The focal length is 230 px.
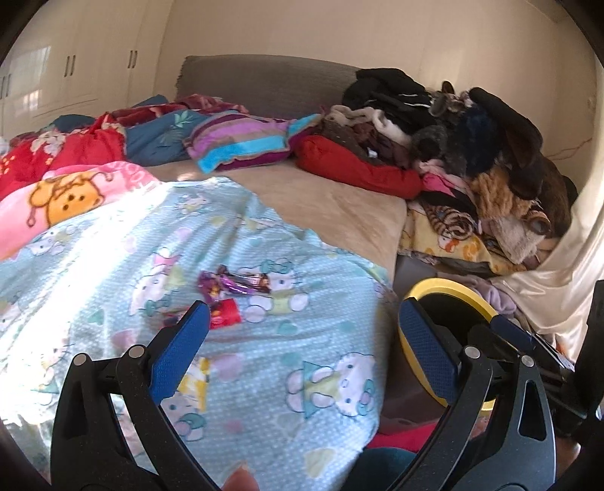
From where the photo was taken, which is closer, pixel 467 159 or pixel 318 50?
pixel 467 159

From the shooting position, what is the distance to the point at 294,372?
22.2 centimetres

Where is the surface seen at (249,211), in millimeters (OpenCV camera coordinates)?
(-109, -60, 474)

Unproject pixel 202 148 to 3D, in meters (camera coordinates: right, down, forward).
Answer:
(-0.303, -0.281, 0.626)

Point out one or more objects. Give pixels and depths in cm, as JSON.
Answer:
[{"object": "purple wrapper", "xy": [234, 283], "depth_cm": 31.1}, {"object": "yellow-rimmed bin", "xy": [453, 287], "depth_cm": 38.1}, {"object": "red wrapper", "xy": [227, 317], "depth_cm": 24.7}, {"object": "light blue cartoon blanket", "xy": [302, 378], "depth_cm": 21.8}, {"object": "striped pillow", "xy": [242, 144], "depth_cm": 69.0}]

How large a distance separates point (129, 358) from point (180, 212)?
0.43 m

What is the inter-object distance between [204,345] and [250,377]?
6.4 cm

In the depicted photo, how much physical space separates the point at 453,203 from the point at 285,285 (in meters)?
0.80

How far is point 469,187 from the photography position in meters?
0.74

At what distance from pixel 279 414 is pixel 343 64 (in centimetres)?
189.5

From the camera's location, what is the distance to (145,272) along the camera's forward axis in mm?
279

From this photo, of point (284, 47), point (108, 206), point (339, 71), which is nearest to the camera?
point (108, 206)

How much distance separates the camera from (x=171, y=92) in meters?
1.92

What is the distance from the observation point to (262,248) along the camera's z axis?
0.39 meters

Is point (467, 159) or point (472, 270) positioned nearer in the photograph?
point (467, 159)

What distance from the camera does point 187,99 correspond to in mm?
1053

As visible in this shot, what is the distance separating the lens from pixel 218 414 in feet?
0.54

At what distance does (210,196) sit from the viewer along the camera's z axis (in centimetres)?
51.6
